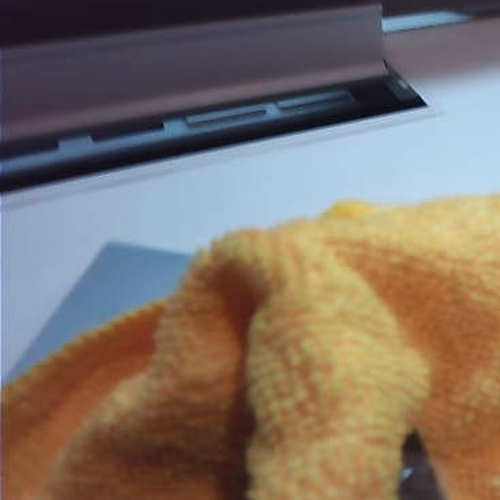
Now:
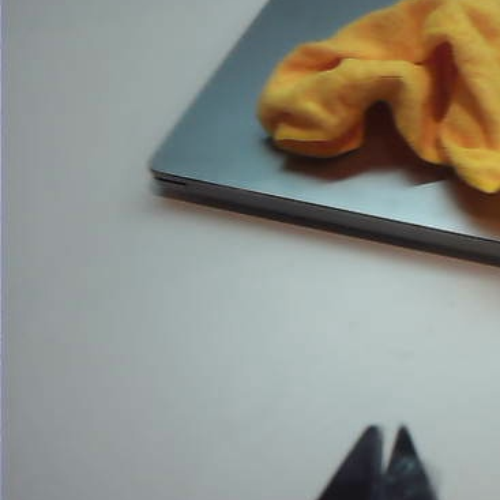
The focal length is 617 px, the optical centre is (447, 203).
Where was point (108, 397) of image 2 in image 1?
out of view
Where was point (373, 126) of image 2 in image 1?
out of view
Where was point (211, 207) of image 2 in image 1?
out of view
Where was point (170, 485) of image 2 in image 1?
out of view
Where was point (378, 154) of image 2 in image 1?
out of view
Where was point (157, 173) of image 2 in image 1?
out of view
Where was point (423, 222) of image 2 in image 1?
out of view
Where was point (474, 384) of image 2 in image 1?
out of view
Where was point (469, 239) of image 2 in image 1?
out of view
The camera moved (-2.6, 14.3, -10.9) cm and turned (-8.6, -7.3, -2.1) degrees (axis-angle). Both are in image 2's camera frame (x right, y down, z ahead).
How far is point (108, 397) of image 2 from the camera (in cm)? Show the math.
In image 1: out of view, so can't triangulate
Depth by eye: about 29.6 cm
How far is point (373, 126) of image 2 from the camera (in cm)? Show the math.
In image 1: out of view, so can't triangulate
Depth by eye: about 39.3 cm
